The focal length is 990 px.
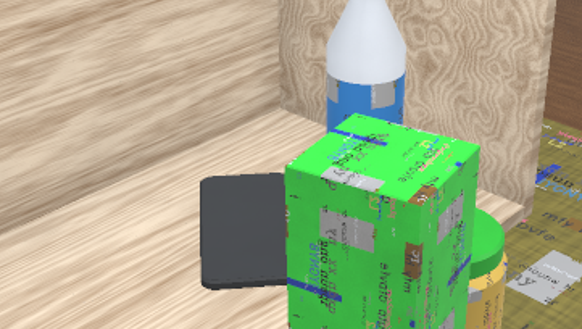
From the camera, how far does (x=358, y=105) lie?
2.452 ft

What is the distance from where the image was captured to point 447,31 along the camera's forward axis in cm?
78.5

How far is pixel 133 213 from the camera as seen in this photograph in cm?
79.6

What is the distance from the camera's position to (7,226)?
77.5cm

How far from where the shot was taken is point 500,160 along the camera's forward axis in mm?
794

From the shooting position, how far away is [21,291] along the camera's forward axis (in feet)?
2.324
